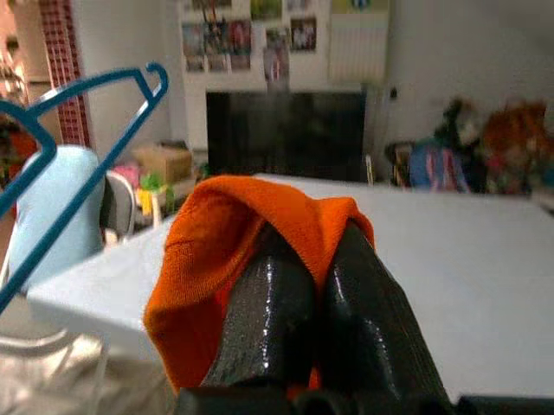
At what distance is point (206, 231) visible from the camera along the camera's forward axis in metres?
0.08

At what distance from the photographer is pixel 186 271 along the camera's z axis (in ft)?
0.25

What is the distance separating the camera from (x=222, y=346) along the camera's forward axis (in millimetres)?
60

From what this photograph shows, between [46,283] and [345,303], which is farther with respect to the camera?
[46,283]

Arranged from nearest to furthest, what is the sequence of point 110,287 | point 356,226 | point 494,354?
1. point 356,226
2. point 494,354
3. point 110,287

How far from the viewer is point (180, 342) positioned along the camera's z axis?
80 millimetres

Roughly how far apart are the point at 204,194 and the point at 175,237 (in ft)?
0.04

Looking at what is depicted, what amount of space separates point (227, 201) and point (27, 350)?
0.97 metres

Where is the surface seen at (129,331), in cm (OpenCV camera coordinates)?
(-15.6, 13.7, 37.6)

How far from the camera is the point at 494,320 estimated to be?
1.262 feet

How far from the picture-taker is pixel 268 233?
0.07m

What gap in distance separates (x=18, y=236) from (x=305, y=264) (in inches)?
47.61

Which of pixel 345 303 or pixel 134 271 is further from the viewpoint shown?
pixel 134 271

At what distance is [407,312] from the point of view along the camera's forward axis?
0.202 ft

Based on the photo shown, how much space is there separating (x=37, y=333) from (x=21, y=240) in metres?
0.31

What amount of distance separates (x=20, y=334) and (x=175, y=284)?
1003mm

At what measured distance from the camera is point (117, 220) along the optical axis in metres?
1.06

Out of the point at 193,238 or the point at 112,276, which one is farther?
the point at 112,276

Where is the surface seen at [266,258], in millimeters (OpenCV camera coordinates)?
(-2, 11, 68)

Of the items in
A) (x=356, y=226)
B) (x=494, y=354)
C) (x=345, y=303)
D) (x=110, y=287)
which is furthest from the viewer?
(x=110, y=287)

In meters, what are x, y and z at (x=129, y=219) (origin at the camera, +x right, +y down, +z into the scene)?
(-0.435, 0.047, 1.047)

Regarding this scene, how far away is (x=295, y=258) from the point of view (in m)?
0.07
